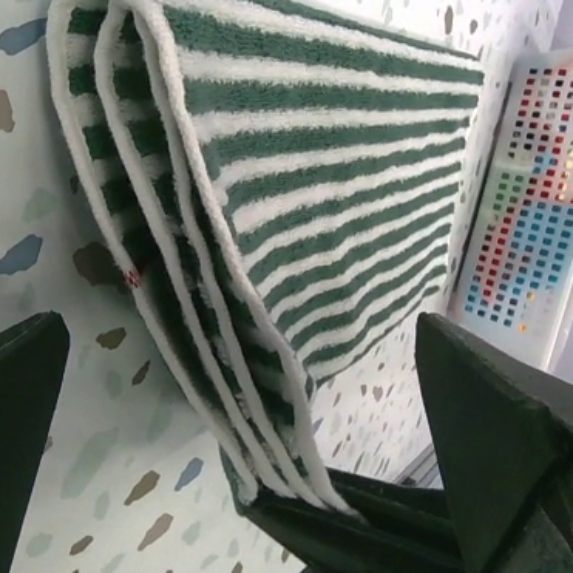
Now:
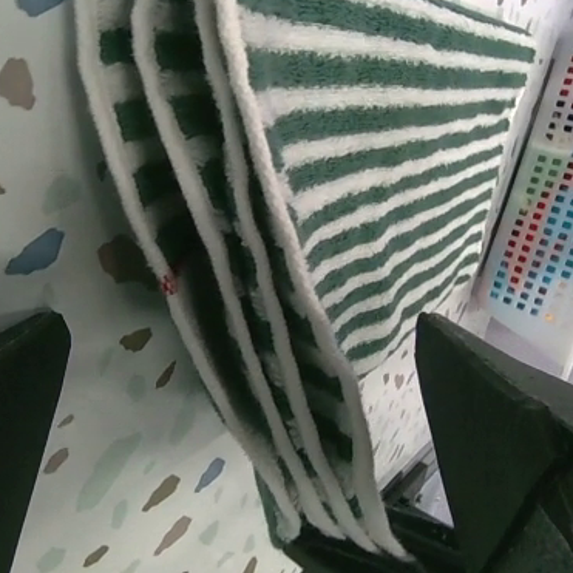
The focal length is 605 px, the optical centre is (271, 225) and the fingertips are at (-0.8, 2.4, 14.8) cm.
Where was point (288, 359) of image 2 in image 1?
[231, 339]
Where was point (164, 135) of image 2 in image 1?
[123, 153]
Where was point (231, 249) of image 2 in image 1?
[181, 248]
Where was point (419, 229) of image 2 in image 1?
[379, 240]
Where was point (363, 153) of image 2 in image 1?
[313, 169]
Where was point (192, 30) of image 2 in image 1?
[142, 65]
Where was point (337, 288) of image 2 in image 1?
[296, 292]
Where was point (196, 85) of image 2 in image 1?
[150, 111]
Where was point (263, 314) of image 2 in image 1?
[208, 302]
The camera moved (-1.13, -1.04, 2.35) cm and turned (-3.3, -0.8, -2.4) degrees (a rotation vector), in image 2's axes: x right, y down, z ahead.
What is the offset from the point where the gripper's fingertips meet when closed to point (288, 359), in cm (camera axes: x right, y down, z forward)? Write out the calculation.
In image 1: (231, 339)
Lens distortion: small
With the camera's turn undone = (231, 339) rotated by (3.3, 0.8, 2.4) degrees = (236, 302)
Disparity in y = 302 - 359 = -57 px
Pixels from centre = 302 - 225 = 77 px
Depth = (focal length * move down - pixels from centre * move ahead) / disparity = (605 * (-1.04) - 77 * 2.35) / (-57) = (-629.2 - 180.95) / (-57) = -810.15 / (-57) = 14.2 cm
Right of the camera = (x - centre x) * depth / focal length = (288 - 271) * 14.2 / 605 = 0.4 cm
Down from the camera = (y - centre y) * depth / focal length = (359 - 225) * 14.2 / 605 = 3.1 cm
From the fingertips = (right, down, depth) - fingertips = (0.4, 3.1, 14.2) - (-0.8, 2.4, 14.8) = (1.2, 0.7, -0.6) cm
Is that point where the fingertips would close? yes
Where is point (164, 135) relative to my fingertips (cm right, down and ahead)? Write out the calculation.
In image 1: (123, 153)
Lens distortion: small
With the camera's turn undone = (123, 153) rotated by (3.3, 0.8, 2.4) degrees = (135, 112)
Disparity in x = 135 - 164 = -29 px
Pixels from centre = 135 - 271 = -136 px
Depth = (focal length * move right - pixels from centre * move ahead) / disparity = (605 * (-1.13) - (-136) * 2.35) / (-29) = (-683.65 - (-319.6)) / (-29) = -364.05 / (-29) = 12.6 cm
Right of the camera = (x - centre x) * depth / focal length = (164 - 271) * 12.6 / 605 = -2.2 cm
Down from the camera = (y - centre y) * depth / focal length = (135 - 225) * 12.6 / 605 = -1.9 cm
From the fingertips = (right, down, depth) - fingertips = (-2.2, -1.9, 12.6) - (-0.8, 2.4, 14.8) = (-1.4, -4.3, -2.2) cm
Is that point where the fingertips would close? no
